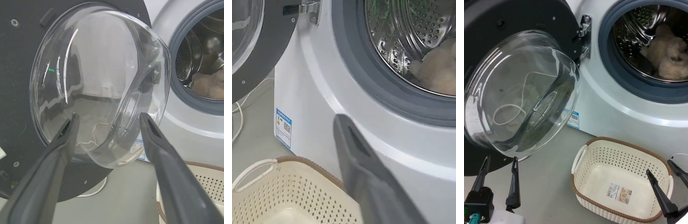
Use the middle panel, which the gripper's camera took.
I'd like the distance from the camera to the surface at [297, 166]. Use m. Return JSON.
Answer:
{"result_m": 0.557}
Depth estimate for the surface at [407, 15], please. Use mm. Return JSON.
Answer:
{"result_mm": 771}
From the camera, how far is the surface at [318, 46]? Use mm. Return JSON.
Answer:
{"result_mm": 528}
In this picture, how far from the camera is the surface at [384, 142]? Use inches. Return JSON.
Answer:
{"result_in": 19.9}
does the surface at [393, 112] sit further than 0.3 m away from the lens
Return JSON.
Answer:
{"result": true}
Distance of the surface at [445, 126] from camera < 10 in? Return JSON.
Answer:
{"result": false}
